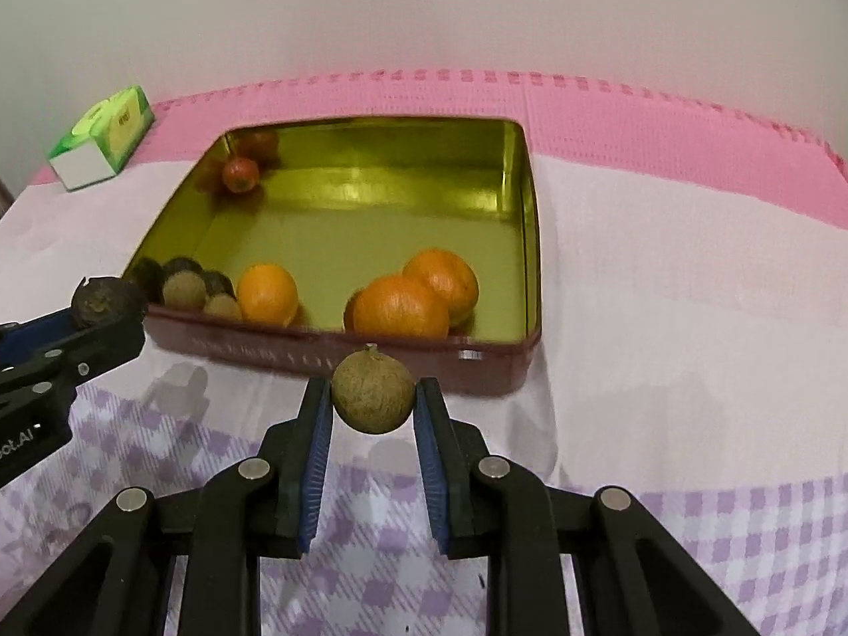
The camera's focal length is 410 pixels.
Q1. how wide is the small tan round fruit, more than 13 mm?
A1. Yes

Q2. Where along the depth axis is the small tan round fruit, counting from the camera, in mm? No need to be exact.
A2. Around 109 mm

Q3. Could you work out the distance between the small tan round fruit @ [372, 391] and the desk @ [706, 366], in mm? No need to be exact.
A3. Around 203 mm

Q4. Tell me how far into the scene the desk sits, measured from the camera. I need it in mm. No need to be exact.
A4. Around 172 mm

